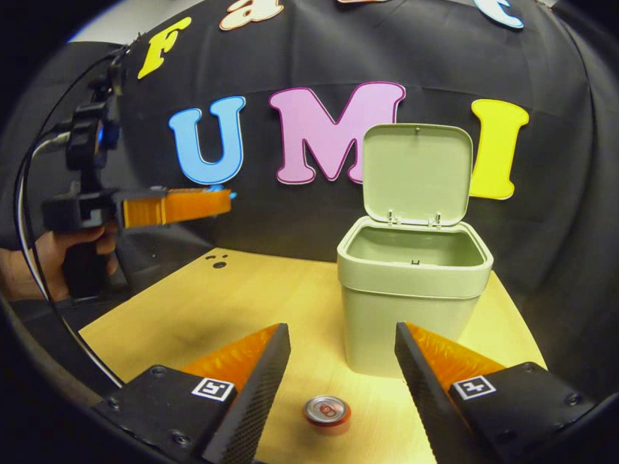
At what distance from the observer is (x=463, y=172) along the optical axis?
0.33 meters

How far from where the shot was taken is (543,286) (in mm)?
496

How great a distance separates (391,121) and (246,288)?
661 mm

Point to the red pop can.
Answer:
(327, 411)

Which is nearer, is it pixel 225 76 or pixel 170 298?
pixel 225 76

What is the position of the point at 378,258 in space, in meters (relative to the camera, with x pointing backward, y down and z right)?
(-0.489, 0.064, 0.143)

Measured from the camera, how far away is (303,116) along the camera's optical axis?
55.8 centimetres

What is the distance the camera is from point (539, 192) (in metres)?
0.41

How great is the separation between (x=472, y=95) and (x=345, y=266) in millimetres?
537

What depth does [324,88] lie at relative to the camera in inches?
19.79

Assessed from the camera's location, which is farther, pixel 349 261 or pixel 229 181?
pixel 229 181

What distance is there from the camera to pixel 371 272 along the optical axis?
0.878ft

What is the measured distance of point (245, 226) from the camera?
840 mm

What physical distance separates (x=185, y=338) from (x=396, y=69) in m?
0.89

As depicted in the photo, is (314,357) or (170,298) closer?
(314,357)

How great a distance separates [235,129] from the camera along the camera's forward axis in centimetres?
62.2

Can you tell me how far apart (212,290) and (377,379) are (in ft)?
1.83

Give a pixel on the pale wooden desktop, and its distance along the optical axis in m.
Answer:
(220, 301), 0.641 m

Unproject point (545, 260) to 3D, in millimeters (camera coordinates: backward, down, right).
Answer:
(-488, 117, 753)
